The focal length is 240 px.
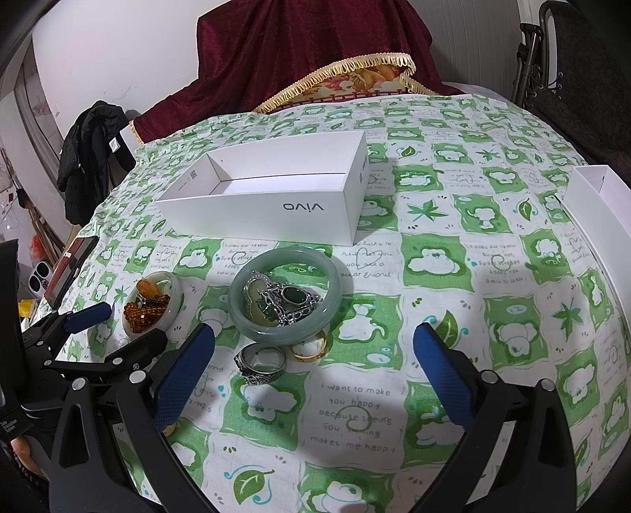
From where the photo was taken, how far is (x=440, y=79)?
0.339 metres

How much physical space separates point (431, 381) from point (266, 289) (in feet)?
0.338

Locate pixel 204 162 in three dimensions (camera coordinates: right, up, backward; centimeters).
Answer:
(-12.7, 11.0, -24.5)

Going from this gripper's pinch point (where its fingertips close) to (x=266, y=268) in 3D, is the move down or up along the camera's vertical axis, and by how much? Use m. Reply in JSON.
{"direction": "up", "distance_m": 0.030}

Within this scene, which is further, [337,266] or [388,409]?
[337,266]

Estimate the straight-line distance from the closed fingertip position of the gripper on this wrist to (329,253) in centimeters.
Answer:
5.5

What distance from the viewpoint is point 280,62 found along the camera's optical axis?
0.364 m

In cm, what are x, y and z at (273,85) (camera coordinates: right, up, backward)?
(-8.4, 35.9, -40.5)

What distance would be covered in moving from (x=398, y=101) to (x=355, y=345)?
40.9 cm

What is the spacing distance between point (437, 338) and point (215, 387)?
120 mm

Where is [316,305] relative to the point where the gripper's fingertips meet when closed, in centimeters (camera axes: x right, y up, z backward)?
(0.0, 1.0, -0.7)

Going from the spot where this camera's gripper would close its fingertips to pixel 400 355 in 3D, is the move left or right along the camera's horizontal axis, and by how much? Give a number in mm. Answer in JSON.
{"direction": "right", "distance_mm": 43}

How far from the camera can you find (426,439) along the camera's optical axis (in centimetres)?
7.8

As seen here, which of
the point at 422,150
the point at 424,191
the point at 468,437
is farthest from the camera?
the point at 422,150

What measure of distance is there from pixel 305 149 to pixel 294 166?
2.3 centimetres

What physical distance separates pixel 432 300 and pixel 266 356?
0.098 m

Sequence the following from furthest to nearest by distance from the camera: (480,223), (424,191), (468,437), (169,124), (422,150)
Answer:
(169,124) → (422,150) → (424,191) → (480,223) → (468,437)

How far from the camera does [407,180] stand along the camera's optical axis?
0.651 ft

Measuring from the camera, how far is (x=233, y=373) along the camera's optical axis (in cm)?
12.3

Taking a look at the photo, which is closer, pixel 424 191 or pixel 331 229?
pixel 331 229

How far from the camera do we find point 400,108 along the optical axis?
318 millimetres

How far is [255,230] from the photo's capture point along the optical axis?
182 millimetres

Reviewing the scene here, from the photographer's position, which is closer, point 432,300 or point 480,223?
point 432,300

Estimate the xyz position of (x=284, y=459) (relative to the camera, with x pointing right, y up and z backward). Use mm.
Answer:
(-14, -96, -85)

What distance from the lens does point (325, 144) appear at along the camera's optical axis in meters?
0.212

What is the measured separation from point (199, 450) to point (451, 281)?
0.177 metres

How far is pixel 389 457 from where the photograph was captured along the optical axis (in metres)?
0.077
